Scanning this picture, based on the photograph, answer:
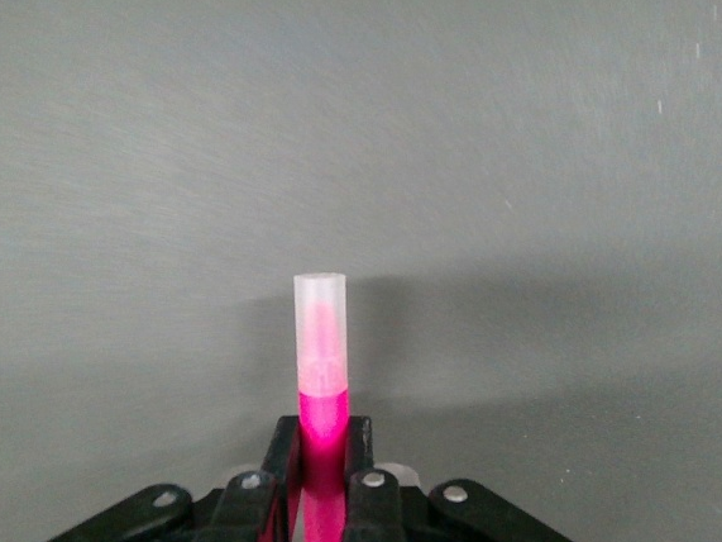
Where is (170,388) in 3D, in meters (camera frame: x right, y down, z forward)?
(-0.074, 0.045, 0.187)

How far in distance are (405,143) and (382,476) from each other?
4.62 inches

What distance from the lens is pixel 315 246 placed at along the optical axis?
0.606 feet

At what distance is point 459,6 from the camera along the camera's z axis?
18.0 centimetres

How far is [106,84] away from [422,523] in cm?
17.8

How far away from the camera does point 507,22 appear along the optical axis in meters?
0.180

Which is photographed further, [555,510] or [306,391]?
[555,510]

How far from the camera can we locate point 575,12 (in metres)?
0.181

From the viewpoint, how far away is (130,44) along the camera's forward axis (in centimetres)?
17.7

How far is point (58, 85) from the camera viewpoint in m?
0.178

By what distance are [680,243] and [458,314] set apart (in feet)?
0.296

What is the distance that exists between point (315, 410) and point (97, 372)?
0.098 meters

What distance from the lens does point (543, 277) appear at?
0.617 ft

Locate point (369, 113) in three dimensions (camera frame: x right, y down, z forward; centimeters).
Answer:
(0.3, -5.8, 18.2)

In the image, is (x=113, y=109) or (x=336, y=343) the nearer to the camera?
(x=336, y=343)

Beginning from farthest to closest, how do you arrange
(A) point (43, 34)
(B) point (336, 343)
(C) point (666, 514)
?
(C) point (666, 514)
(A) point (43, 34)
(B) point (336, 343)

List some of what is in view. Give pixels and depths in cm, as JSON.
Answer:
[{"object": "pink marker", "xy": [324, 353], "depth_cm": 14.2}]

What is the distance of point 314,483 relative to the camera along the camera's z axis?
14.6 centimetres
